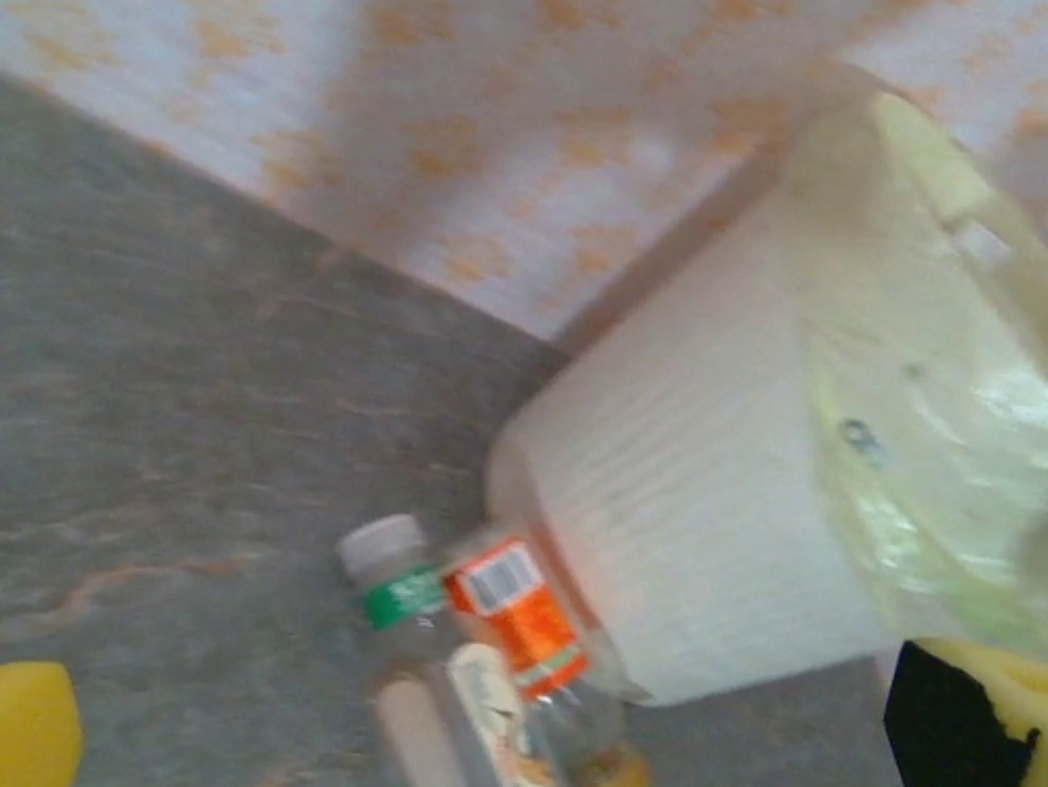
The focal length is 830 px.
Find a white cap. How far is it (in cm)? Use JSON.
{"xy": [392, 535], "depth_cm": 40.2}
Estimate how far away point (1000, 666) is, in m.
0.081
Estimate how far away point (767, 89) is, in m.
0.493
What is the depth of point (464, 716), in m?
0.361
